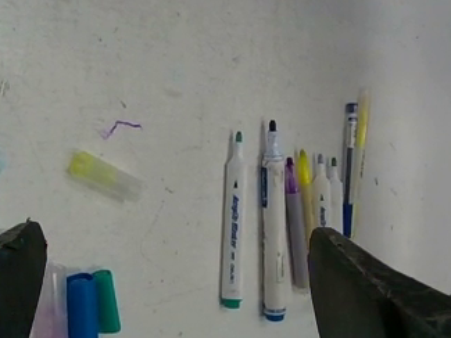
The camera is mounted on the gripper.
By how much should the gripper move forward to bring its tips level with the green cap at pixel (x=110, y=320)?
3.4 cm

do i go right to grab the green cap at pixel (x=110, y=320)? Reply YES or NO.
NO

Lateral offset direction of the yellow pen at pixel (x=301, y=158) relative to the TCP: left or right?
Right

